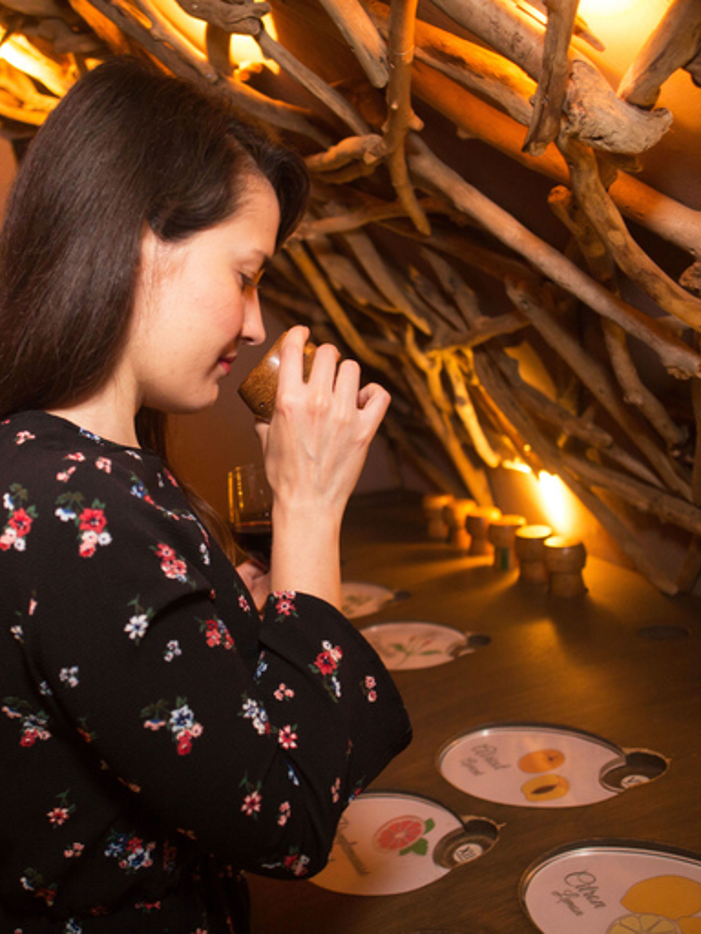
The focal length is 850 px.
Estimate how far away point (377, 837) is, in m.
1.07
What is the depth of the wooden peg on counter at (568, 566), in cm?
187.3
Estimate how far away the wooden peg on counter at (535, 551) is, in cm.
199.1
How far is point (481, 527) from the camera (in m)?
2.31
